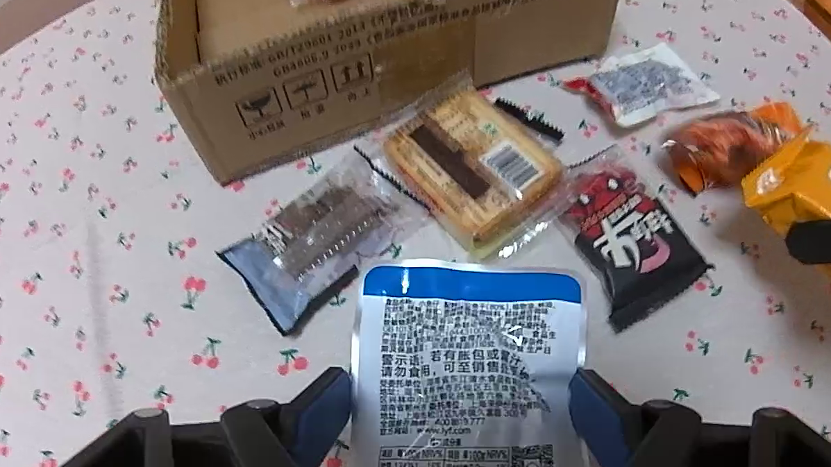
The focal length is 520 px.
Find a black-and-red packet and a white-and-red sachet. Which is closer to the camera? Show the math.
Black-and-red packet: at (632, 241), depth ≈ 22.5 cm
White-and-red sachet: at (643, 85), depth ≈ 27.6 cm
Comparison: 22.5 < 27.6
Closer to the camera: black-and-red packet
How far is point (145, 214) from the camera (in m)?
0.251
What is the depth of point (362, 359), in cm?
15.2
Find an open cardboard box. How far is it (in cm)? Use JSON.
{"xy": [400, 68], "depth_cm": 24.8}
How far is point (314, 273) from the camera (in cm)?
22.3
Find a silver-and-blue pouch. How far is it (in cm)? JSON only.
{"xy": [469, 380], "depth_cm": 14.9}
